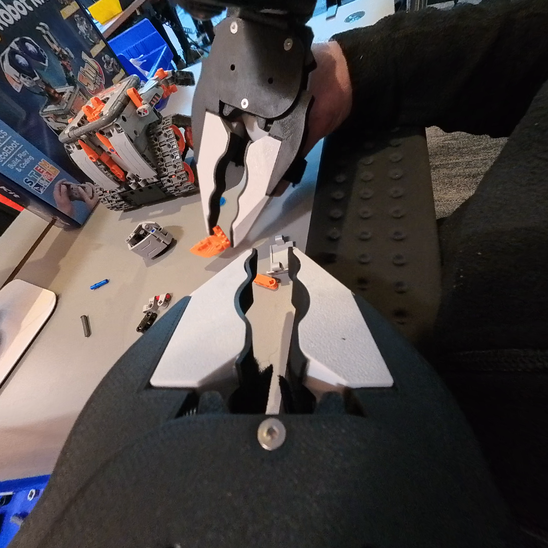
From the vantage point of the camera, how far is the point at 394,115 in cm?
21.9

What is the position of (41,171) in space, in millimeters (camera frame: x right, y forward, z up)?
(-340, 336, 150)

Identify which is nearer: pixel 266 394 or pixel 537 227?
pixel 537 227

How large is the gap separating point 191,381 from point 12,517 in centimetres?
27.7

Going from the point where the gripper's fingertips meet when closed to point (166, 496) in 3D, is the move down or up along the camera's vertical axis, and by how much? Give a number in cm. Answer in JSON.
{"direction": "down", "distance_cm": 5.5}

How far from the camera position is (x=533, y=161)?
0.370 ft

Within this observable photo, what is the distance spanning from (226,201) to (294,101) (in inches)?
6.36

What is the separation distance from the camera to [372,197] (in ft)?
0.65

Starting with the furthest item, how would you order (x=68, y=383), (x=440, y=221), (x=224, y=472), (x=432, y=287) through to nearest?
(x=68, y=383) → (x=440, y=221) → (x=432, y=287) → (x=224, y=472)

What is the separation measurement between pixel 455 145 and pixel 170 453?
1585mm

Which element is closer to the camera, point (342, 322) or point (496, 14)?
point (342, 322)

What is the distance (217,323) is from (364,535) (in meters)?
0.06

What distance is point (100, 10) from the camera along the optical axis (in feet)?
6.15

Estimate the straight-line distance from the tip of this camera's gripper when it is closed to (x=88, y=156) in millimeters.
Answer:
282

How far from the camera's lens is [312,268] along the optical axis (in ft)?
0.36

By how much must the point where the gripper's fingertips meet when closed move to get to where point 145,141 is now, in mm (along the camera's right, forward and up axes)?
(-159, 133, 148)

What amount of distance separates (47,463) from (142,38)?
0.85 m

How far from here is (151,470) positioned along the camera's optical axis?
0.04 metres

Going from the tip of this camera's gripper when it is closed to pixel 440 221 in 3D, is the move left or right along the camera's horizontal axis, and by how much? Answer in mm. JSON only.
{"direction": "right", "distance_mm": 144}

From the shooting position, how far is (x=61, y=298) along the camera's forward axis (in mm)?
315

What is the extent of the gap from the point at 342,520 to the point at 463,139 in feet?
5.26

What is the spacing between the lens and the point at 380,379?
64 millimetres

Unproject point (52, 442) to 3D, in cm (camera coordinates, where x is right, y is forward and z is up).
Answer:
(-20.5, 21.3, -15.6)

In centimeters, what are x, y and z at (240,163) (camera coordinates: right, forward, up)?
(-3.3, 22.6, 10.8)

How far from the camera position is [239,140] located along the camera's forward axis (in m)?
0.19

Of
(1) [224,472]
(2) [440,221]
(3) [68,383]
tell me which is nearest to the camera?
(1) [224,472]

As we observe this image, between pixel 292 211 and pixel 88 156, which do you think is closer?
pixel 292 211
